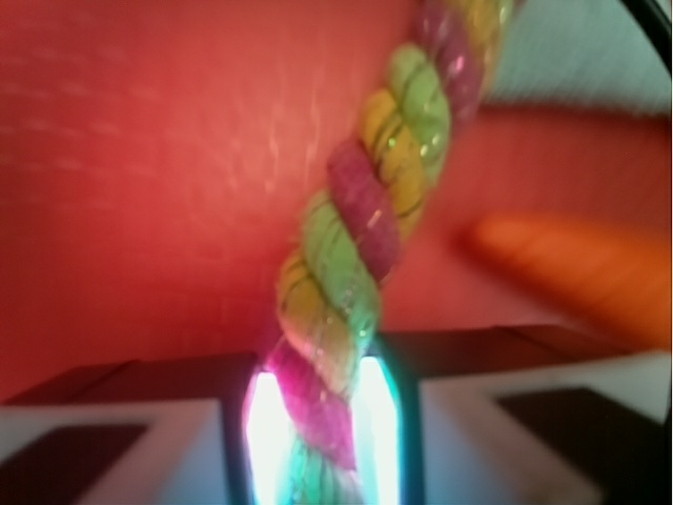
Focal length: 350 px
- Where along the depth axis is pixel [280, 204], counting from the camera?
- 3.4 inches
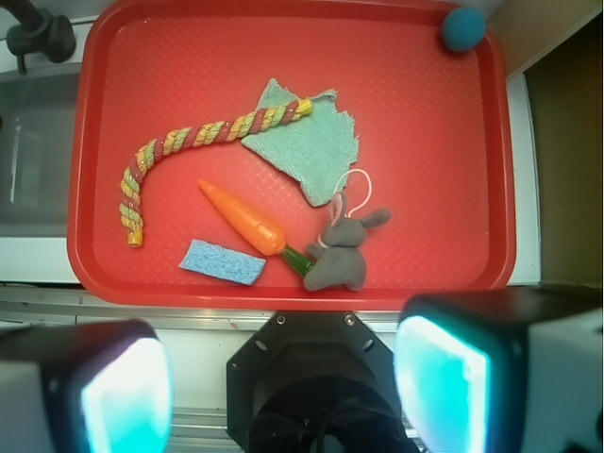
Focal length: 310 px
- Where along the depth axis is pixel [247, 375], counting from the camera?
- 10.3 inches
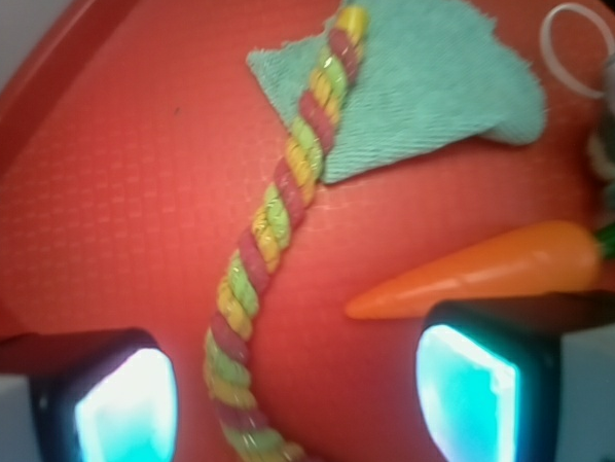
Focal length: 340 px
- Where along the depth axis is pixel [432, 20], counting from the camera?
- 5.7 inches
